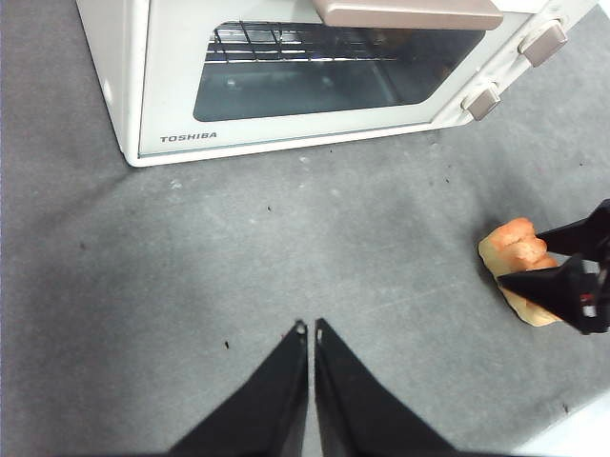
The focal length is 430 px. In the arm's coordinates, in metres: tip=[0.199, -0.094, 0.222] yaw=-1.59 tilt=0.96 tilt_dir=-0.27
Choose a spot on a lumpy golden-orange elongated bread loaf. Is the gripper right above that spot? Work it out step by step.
Lumpy golden-orange elongated bread loaf: pixel (511, 249)
Going straight down, the gripper lands at: (211, 428)
Gap right in the picture: about 0.259 m
Gap up in the picture: about 0.162 m
Picture right, in the arm's axes = (cos(yaw), sin(yaw)) = (cos(-1.59), sin(-1.59)) = (-0.019, -1.000)
Picture up, in the arm's axes = (-sin(yaw), cos(yaw)) = (1.000, -0.019)
Move = gap right * picture right + gap up * picture up = 0.259 * (-0.019, -1.000) + 0.162 * (1.000, -0.019) = (0.157, -0.262) m
New position = tip + move = (0.199, -0.094) + (0.157, -0.262) = (0.356, -0.356) m
Length of the move = sqrt(0.157^2 + (-0.262)^2) = 0.305 m
Lined up (within 0.02 m)? 0.305 >= 0.02, so no
